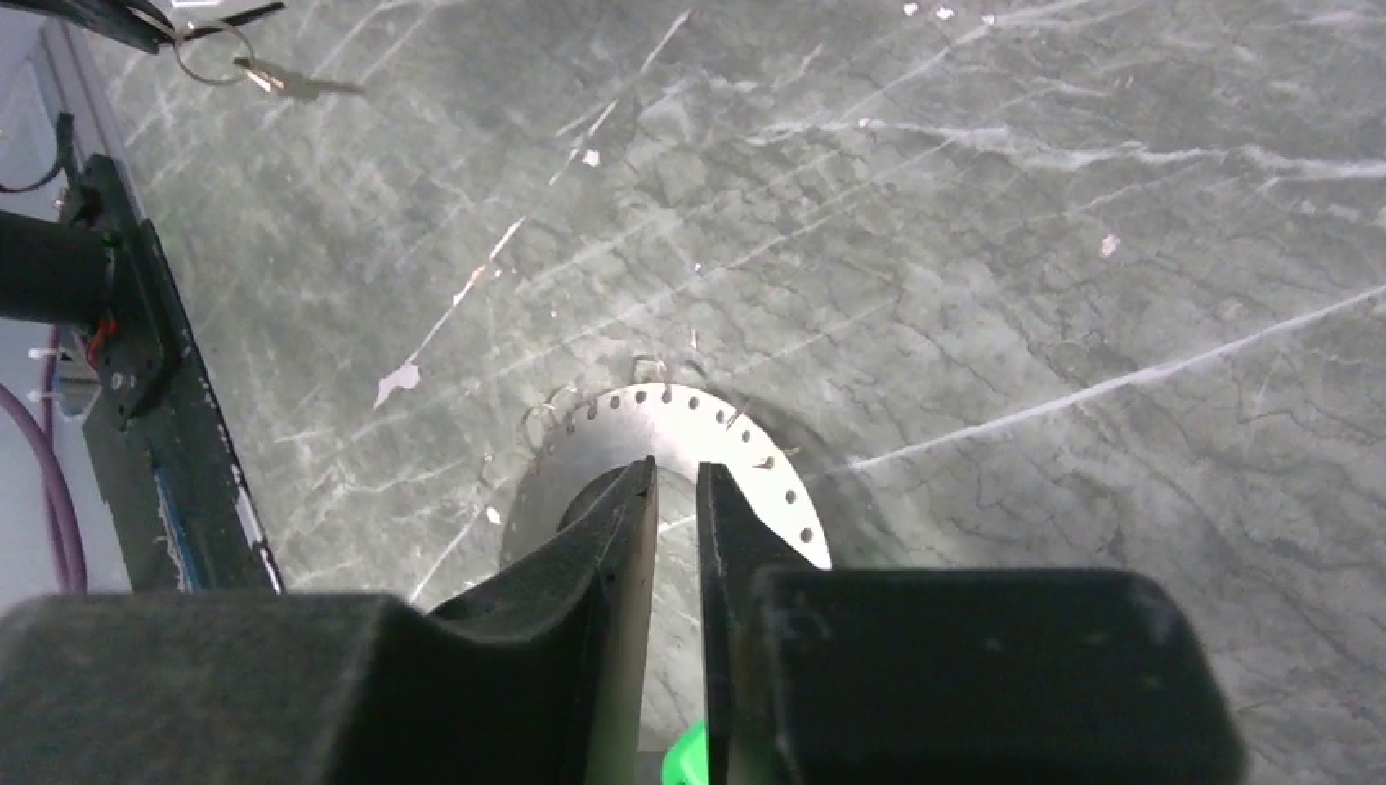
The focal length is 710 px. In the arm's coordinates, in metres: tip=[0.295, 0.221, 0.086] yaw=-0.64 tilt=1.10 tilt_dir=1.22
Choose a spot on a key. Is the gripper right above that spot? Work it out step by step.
Key: at (277, 80)
Spot straight below the gripper: (811, 483)
Error right in the image ≈ -0.306 m
Error up in the image ≈ 0.226 m
Image right, in the arm's axes = (cos(yaw), sin(yaw)) = (cos(-0.64), sin(-0.64)) = (0.802, -0.597)
Image up, in the arm's axes = (-sin(yaw), cos(yaw)) = (0.597, 0.802)
Move = error right * image right + error up * image up = -0.306 * (0.802, -0.597) + 0.226 * (0.597, 0.802) = (-0.110, 0.364) m
Target = tip + move = (0.295, 0.221) + (-0.110, 0.364) = (0.185, 0.585) m
Distance to move = sqrt((-0.110)^2 + 0.364^2) = 0.380 m
Lined up (within 0.02 m)? 0.380 >= 0.02, so no
